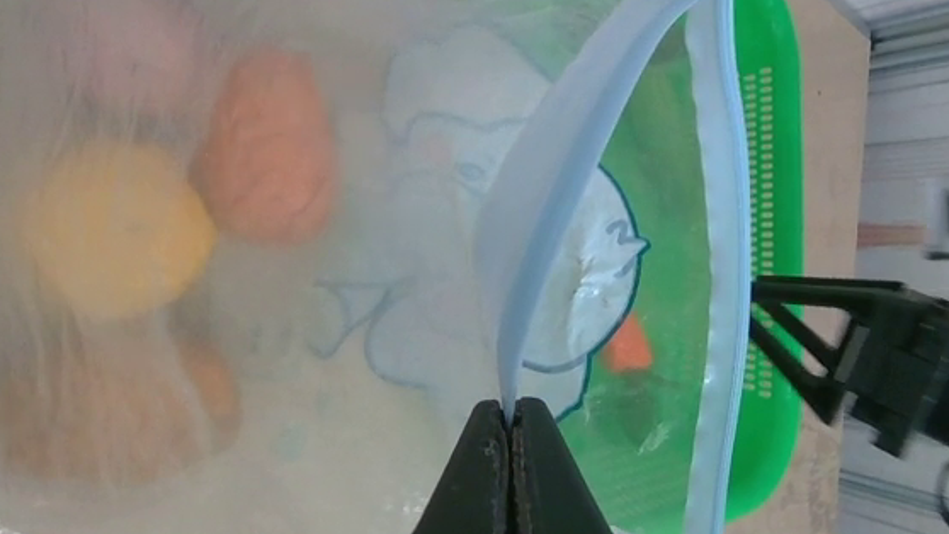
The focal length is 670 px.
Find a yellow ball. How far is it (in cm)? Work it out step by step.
Pixel: (116, 232)
Opposite edges: (78, 153), (156, 308)
Apparent size = sqrt((156 - 78)^2 + (308 - 153)^2) = 174 px
Real size ≈ 7.7 cm
Distance from the camera = focal length * real size / apparent size = 670 * 7.7 / 174 = 29.6 cm
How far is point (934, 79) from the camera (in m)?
0.811
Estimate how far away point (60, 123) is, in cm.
28.4
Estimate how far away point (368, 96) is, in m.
0.354
